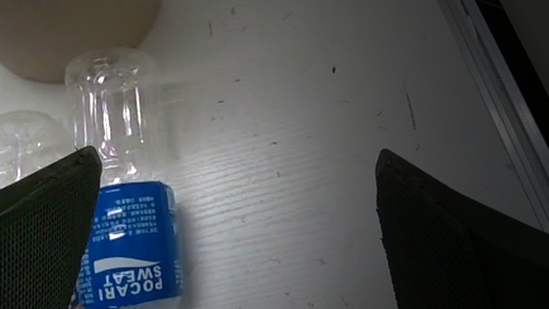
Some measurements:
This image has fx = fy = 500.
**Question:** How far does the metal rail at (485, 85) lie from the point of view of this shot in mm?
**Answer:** 378 mm

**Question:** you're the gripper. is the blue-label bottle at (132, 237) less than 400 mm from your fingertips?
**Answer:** yes

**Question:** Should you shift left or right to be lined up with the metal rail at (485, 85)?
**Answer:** right

